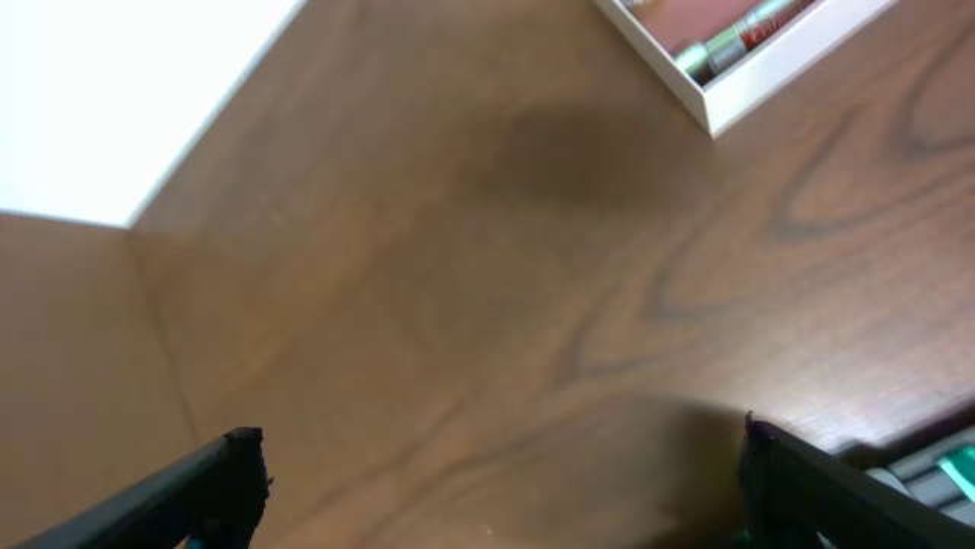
Question: how to center the jaws on the Pantene tube located at (706,60)? left or right, up or down, how much
(Unit: inches) Use a full sentence.
Answer: To aim the arm at the Pantene tube located at (706,60), jog it 6.6 inches to the right and 2.1 inches up.

Question: how far till the fingertips are even with the Pantene tube located at (706,60)
(Unit: inches) Use a full sentence.
Answer: Ignoring sideways offset, the Pantene tube located at (706,60) is ahead of the fingertips along the gripper's axis by 13.8 inches.

